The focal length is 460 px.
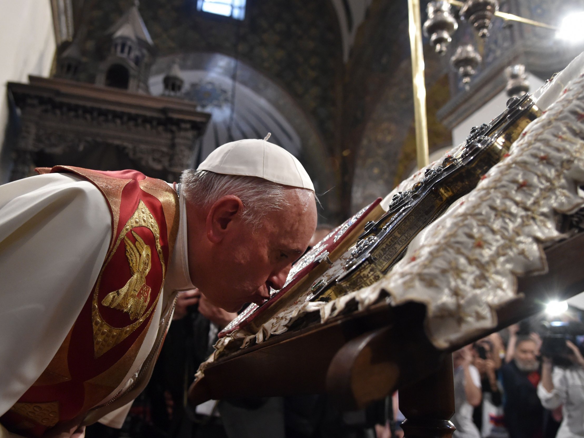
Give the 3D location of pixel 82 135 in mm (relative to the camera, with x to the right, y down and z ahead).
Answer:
(-2017, -805, 4380)

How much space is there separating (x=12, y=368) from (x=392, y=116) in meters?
7.57

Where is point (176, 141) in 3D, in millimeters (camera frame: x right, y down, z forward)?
(-1121, -755, 4453)

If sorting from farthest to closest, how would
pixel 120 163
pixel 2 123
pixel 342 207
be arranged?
1. pixel 342 207
2. pixel 120 163
3. pixel 2 123

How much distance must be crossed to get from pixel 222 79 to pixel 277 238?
8918 millimetres

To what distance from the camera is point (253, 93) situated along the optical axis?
9621 mm

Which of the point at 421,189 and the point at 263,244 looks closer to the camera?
the point at 421,189

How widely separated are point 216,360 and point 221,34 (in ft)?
30.1

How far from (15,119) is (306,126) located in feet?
18.7

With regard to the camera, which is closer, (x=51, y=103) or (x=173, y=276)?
(x=173, y=276)

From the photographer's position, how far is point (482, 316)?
0.56 metres

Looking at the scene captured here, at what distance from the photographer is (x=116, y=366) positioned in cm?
119

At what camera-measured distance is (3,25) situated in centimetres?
366

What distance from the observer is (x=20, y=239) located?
93 cm

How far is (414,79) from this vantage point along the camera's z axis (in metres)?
2.36

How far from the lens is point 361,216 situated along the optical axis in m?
1.38

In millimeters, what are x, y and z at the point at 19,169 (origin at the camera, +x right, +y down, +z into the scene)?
(-2379, -430, 3967)

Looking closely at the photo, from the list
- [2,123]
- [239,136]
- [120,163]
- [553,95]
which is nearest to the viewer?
[553,95]

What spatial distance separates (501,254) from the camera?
1.98 feet

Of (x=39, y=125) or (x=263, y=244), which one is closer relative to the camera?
(x=263, y=244)

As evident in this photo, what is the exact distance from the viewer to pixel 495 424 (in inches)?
126

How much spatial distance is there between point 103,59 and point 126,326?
4941mm

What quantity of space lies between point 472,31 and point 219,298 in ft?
16.6
